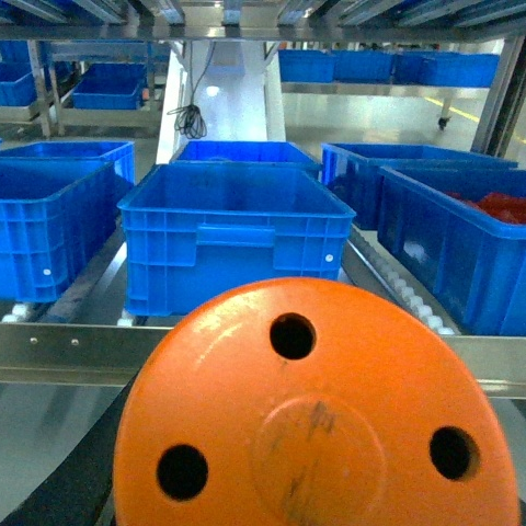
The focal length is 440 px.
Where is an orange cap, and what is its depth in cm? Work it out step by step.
Location: (316, 421)
Edge pixels: (127, 402), (489, 402)
Size in the image = 489 - 127 = 362 px
Physical size ~ 5.9 cm
Depth = focal length * physical size / size in the image = 440 * 5.9 / 362 = 7.2 cm
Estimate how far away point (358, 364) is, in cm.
7.2
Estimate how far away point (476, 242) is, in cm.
61.3
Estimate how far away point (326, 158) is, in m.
1.311
